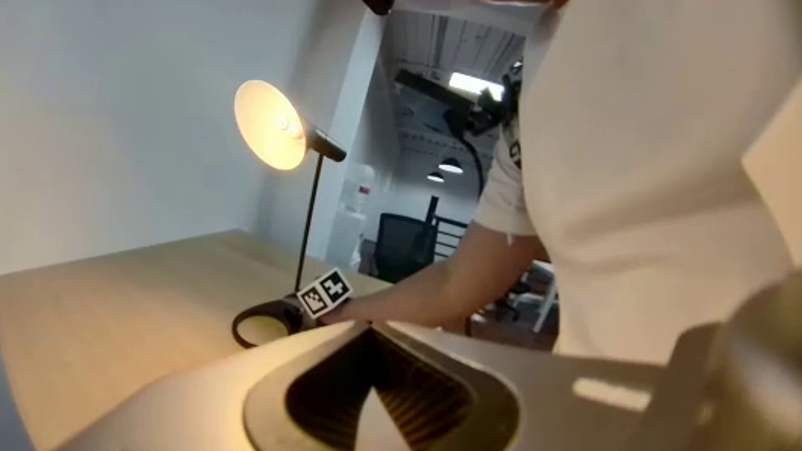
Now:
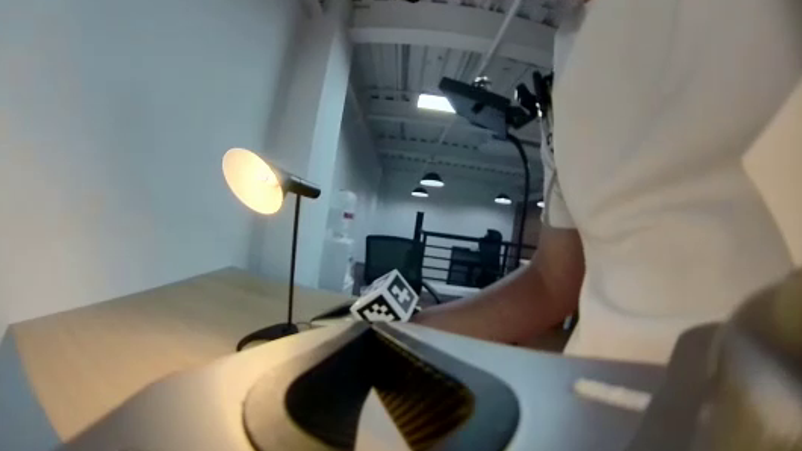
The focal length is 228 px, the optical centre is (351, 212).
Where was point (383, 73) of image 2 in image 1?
[415, 46]
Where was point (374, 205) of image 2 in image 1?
[389, 184]
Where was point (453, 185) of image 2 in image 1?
[471, 173]
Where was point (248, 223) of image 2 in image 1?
[260, 182]
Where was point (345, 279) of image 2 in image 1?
[353, 255]
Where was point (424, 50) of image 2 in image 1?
[462, 26]
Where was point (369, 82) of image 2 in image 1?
[400, 55]
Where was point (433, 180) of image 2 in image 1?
[452, 166]
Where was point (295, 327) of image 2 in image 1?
[301, 305]
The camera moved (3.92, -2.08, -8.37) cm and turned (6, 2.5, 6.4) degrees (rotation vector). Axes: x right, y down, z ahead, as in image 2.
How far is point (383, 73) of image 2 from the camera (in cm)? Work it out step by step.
Same point in image 1: (415, 46)
Lens distortion: too large to triangulate
Depth ≈ 252.3 cm
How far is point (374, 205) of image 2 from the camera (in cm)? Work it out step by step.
Same point in image 1: (389, 184)
Lens distortion: small
With the camera's turn undone = (389, 184) rotated by (-6, -2.5, -6.4) degrees = (377, 205)
Parallax in x = 377 - 374 = 3 px, too small to triangulate
Depth ≈ 406.5 cm
